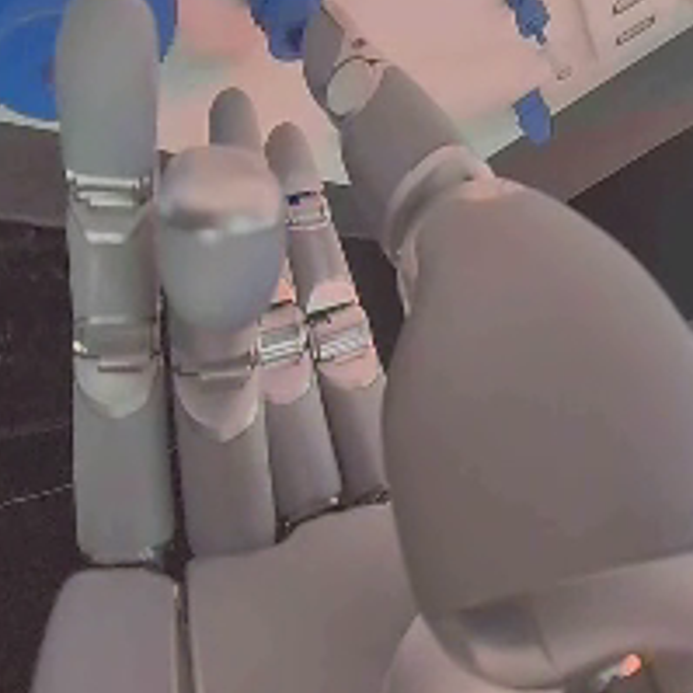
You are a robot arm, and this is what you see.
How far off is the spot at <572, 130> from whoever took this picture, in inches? Roughly 13.7 inches.
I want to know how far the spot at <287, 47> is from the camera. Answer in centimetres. 11.5 centimetres from the camera.
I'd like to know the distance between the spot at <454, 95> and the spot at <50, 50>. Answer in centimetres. Close to 19.4 centimetres.
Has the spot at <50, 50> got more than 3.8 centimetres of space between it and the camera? Yes.
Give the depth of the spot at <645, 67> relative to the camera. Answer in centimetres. Around 27.1 centimetres.
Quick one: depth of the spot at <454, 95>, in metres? About 0.225 metres from the camera.
